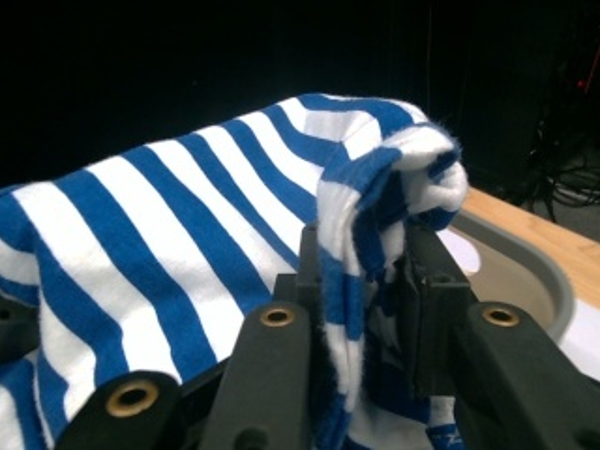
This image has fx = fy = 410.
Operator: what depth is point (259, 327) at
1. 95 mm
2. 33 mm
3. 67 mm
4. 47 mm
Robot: 3
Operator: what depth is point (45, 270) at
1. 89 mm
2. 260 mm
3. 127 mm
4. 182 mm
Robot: 1
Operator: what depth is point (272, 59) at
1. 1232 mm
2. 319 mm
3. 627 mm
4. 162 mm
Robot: 1
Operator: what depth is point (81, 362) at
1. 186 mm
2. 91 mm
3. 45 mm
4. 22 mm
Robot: 2
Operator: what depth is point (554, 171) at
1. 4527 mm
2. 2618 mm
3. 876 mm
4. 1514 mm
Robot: 4
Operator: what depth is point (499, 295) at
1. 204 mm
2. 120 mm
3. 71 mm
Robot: 1
